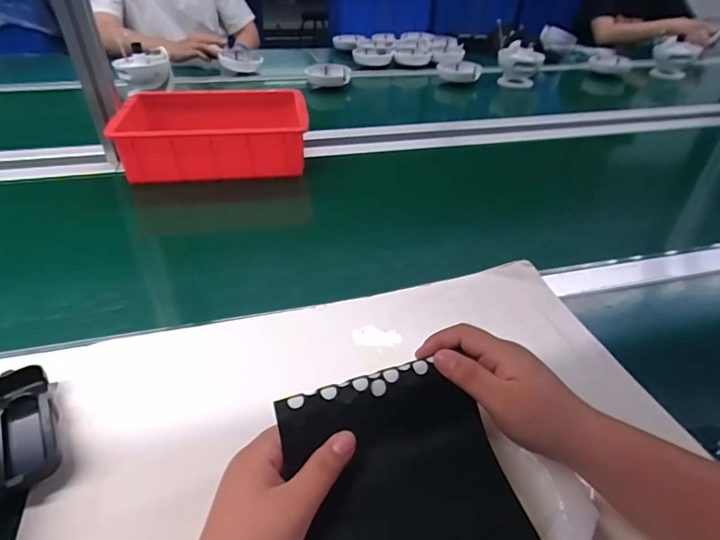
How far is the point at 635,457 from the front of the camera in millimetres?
271

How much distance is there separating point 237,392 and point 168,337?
0.325ft

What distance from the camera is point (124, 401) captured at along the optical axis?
0.379 m

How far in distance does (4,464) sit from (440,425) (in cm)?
31.5

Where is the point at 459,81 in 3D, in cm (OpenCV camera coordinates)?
(25.7, -48.4, 114.3)

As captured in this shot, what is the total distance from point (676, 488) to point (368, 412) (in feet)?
0.611

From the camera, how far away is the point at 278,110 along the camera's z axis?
81.8cm

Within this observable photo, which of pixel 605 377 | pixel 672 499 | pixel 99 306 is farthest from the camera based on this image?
pixel 99 306

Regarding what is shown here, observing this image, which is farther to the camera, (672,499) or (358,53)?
(358,53)

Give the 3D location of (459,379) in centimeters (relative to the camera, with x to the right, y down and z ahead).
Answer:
(6.6, 7.2, 29.2)

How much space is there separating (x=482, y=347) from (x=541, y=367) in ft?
0.132

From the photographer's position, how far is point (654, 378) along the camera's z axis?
397mm

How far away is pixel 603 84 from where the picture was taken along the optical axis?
50.13 inches

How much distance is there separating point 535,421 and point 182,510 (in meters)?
0.244

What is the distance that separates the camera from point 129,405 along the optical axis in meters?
0.376

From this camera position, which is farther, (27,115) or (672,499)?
(27,115)

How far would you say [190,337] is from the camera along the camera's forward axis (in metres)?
0.438

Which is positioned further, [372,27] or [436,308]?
[372,27]

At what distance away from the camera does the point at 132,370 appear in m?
0.407

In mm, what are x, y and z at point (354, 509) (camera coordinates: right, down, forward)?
(-3, 144, 266)

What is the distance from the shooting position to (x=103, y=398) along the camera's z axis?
0.380 meters

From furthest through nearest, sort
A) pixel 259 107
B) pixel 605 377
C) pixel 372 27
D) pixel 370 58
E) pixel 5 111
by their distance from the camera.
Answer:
pixel 372 27 → pixel 5 111 → pixel 370 58 → pixel 259 107 → pixel 605 377

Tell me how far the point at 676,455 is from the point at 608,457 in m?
0.047
